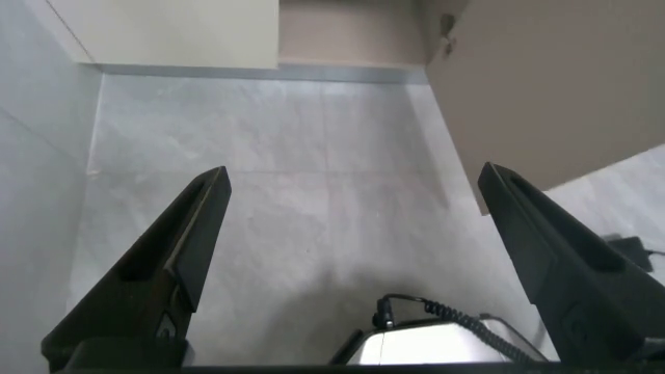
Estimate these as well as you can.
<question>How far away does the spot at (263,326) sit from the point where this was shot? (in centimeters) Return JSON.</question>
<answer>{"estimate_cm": 71.0}</answer>
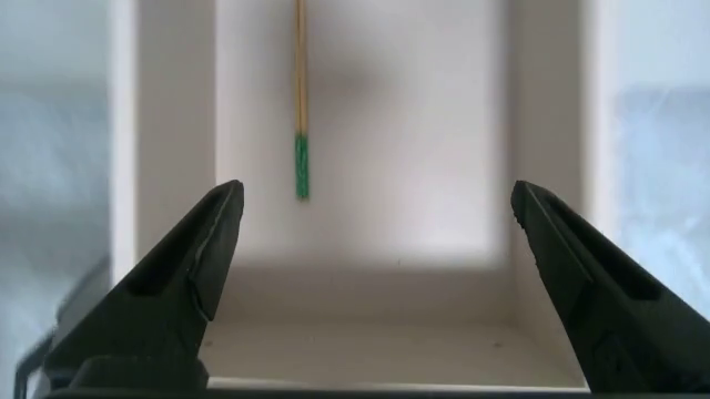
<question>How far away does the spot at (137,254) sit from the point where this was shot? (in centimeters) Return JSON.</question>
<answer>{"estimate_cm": 27.2}</answer>
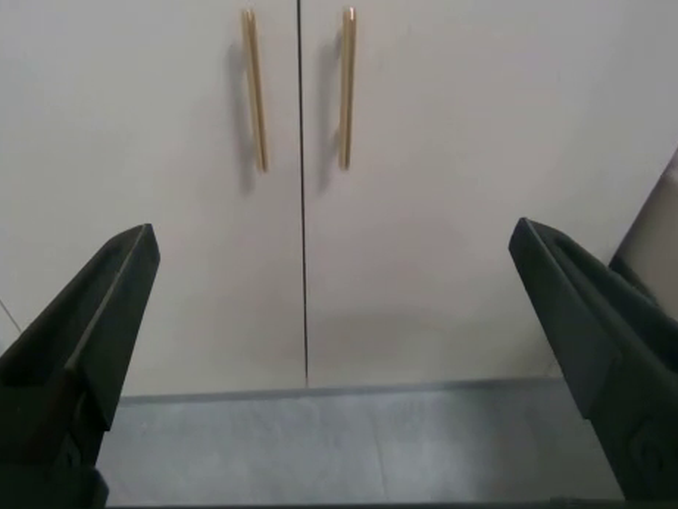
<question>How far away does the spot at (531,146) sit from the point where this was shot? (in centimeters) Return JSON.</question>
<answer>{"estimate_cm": 50.5}</answer>
